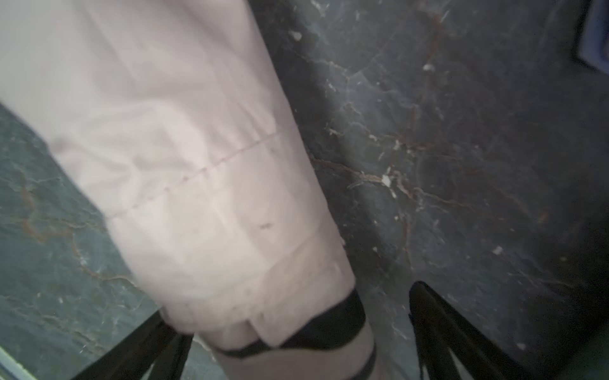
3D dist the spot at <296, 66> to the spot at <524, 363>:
184 mm
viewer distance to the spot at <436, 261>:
106 mm
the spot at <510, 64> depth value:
92 mm
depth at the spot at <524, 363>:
113 mm
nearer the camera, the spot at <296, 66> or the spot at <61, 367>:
the spot at <296, 66>
